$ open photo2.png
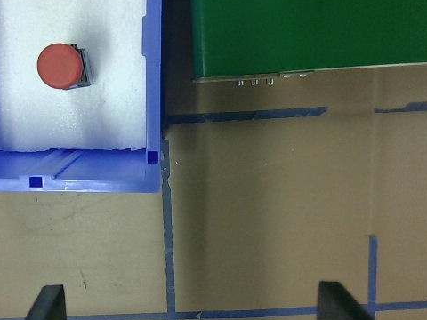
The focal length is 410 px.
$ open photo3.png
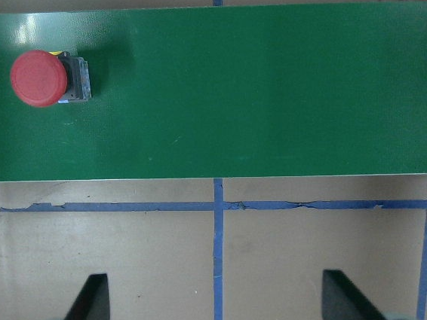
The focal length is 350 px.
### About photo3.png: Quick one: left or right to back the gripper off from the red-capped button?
right

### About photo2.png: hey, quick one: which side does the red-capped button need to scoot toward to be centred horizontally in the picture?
right

